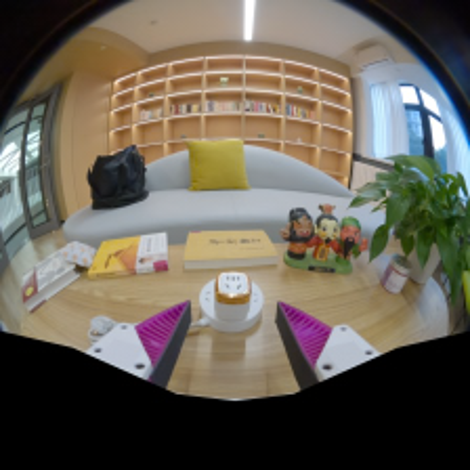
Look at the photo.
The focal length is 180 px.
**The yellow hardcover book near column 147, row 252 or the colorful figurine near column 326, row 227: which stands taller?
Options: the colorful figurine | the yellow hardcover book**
the colorful figurine

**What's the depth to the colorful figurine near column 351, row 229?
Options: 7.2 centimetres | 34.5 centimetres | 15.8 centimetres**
34.5 centimetres

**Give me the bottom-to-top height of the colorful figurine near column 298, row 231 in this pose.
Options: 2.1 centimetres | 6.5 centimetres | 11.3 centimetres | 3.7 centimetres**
11.3 centimetres

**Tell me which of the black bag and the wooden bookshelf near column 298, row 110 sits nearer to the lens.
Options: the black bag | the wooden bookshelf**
the black bag

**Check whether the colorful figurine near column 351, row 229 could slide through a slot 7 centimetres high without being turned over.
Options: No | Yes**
No

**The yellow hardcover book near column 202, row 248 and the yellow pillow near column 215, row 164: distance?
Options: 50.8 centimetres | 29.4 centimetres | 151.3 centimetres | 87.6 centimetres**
87.6 centimetres

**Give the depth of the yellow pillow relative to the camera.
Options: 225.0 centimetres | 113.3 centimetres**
113.3 centimetres

